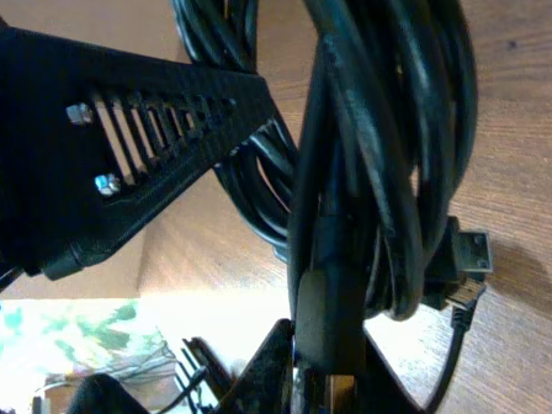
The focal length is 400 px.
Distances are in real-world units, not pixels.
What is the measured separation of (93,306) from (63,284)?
176.6 centimetres

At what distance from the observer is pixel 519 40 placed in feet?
0.71

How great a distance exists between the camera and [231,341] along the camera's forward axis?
48.6 cm

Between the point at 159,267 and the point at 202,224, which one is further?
the point at 159,267

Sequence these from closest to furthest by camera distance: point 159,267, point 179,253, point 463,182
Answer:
point 463,182, point 179,253, point 159,267

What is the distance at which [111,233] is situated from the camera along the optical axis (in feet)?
0.38

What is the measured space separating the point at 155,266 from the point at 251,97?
2.290 ft

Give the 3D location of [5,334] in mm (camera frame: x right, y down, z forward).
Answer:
(-1385, 657, 2206)

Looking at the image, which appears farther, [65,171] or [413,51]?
[65,171]

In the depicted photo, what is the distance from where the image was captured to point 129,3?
78.1 cm

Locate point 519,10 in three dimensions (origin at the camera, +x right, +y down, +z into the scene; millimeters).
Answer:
(143, -116, 219)

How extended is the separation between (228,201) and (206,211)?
0.08 meters

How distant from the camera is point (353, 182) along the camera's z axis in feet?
0.28

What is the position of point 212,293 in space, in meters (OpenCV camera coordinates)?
(-0.083, 0.116, 0.549)

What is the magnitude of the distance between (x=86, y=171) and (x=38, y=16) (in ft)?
2.51

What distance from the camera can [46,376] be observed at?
233.0 cm

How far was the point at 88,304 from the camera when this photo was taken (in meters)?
2.40

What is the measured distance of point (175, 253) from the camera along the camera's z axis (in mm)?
702

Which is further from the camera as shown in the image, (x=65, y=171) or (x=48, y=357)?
(x=48, y=357)

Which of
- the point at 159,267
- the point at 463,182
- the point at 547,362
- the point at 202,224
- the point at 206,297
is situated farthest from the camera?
the point at 159,267

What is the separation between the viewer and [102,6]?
0.76 m

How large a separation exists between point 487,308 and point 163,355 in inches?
101.34

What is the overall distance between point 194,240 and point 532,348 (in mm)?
508
